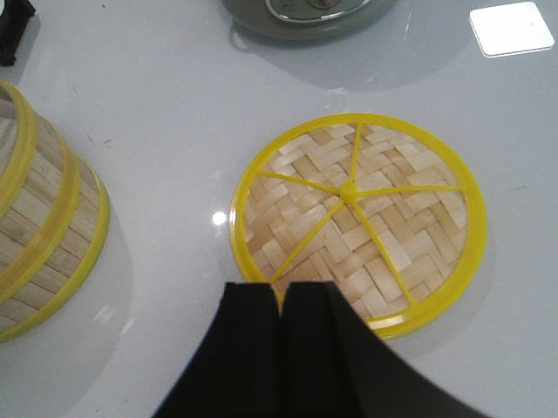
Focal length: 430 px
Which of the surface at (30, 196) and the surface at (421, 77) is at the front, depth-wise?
The surface at (30, 196)

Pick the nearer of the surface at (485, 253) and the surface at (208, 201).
The surface at (485, 253)

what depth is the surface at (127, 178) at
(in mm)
466 millimeters

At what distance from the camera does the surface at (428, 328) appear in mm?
339 millimeters

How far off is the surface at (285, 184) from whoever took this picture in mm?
394 millimeters

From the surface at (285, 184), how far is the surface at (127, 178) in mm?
184 millimeters

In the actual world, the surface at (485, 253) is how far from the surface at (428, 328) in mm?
82 millimeters

